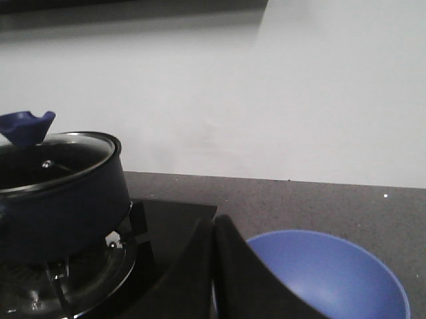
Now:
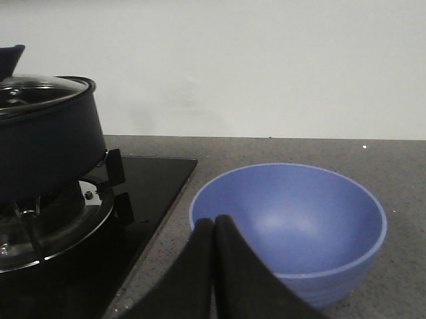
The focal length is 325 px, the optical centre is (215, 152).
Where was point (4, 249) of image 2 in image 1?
[34, 305]
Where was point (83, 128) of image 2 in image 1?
[112, 190]
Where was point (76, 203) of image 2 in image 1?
[101, 257]
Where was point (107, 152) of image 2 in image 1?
[131, 205]
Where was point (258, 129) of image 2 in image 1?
[277, 172]
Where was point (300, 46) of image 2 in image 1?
[320, 94]
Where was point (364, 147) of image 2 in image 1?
[385, 196]
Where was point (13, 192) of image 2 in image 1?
[45, 256]
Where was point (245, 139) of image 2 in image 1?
[264, 182]
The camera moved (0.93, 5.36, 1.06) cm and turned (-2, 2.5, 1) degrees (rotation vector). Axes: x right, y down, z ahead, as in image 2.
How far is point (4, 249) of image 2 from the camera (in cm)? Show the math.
Match in image 1: (34, 305)
Lens distortion: small
Without the rotation = (34, 305) rotated by (2, -2.5, -1) degrees = (21, 298)
Disparity in y = 298 - 249 = 49 px
Pixels from centre = 298 - 152 = 146 px
Depth = (focal length * move down - pixels from centre * move ahead) / disparity = (325 * 5.36 - 146 * 1.06) / 49 = (1742 - 154.76) / 49 = 1587.24 / 49 = 32.4 cm
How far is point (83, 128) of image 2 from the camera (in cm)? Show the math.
Match in image 1: (112, 190)
Lens distortion: small
Without the rotation = (112, 190) rotated by (2, -2.5, -1) degrees = (97, 181)
Disparity in y = 181 - 128 = 53 px
Pixels from centre = 181 - 152 = 29 px
Depth = (focal length * move down - pixels from centre * move ahead) / disparity = (325 * 5.36 - 29 * 1.06) / 53 = (1742 - 30.74) / 53 = 1711.26 / 53 = 32.3 cm
